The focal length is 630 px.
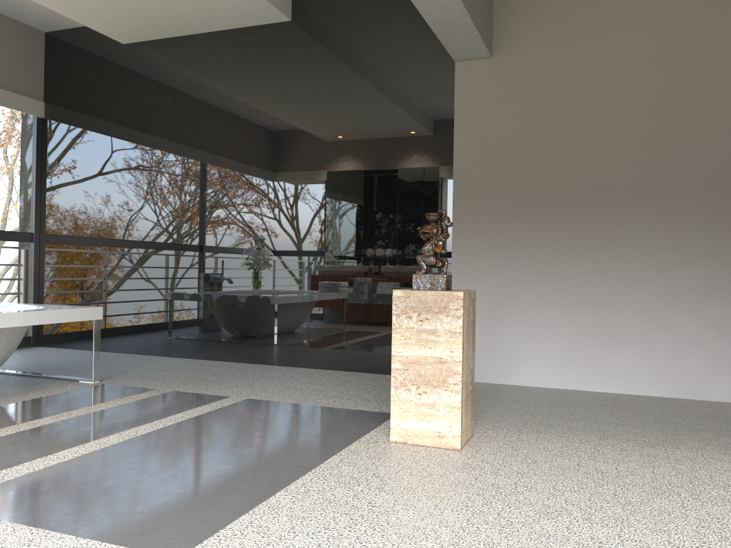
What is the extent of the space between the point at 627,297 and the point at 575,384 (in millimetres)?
685

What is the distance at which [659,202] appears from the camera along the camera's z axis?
13.5 feet

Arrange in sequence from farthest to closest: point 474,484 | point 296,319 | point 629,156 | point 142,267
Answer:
point 142,267
point 296,319
point 629,156
point 474,484

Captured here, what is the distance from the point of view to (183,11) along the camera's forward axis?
4945 mm

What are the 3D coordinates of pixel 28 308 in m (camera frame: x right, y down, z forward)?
(-2.28, 0.28, 4.28)

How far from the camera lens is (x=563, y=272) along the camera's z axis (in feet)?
14.2

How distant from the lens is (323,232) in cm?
497

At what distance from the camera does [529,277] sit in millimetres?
4401

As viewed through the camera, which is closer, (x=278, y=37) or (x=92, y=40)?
(x=278, y=37)

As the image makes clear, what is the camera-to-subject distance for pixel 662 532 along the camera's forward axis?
1925mm

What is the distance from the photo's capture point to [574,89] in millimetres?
4311

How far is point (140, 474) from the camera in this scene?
238cm

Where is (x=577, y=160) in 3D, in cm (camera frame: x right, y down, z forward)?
(144, -73, 430)

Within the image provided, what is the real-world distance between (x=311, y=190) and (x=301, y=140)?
41 cm

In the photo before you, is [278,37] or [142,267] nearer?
[278,37]

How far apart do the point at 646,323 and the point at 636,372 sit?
13.0 inches

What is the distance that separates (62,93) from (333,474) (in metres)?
5.09

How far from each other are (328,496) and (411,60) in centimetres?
349

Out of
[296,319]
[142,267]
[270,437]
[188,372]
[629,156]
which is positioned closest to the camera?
[270,437]

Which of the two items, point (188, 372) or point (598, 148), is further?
point (188, 372)

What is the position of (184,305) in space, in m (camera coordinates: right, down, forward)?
(-1.55, 0.32, 5.43)

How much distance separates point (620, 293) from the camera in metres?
4.19

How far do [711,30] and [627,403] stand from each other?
2.42m
